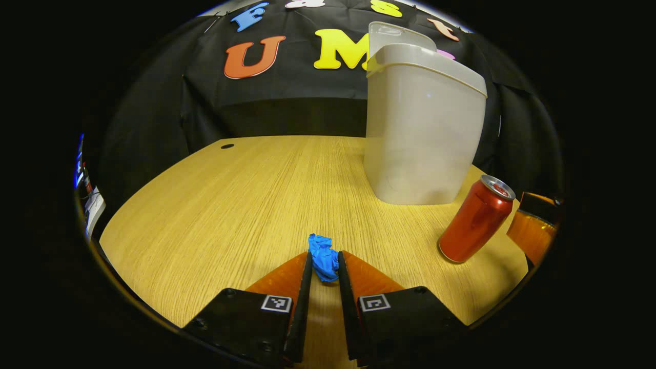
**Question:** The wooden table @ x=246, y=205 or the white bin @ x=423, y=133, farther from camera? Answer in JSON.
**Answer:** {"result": "wooden table"}

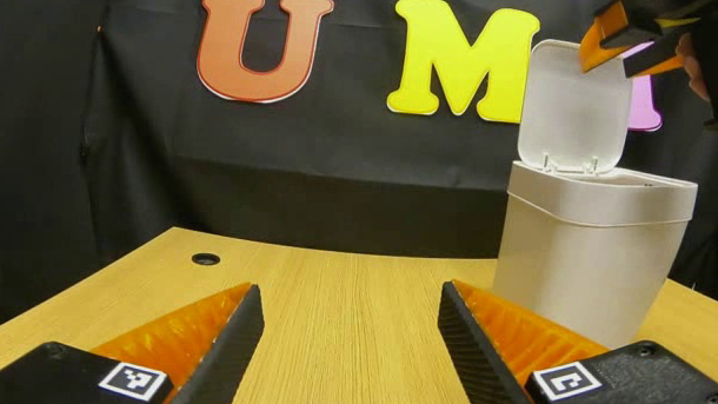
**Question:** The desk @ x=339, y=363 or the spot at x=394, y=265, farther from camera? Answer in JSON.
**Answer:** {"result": "spot at x=394, y=265"}

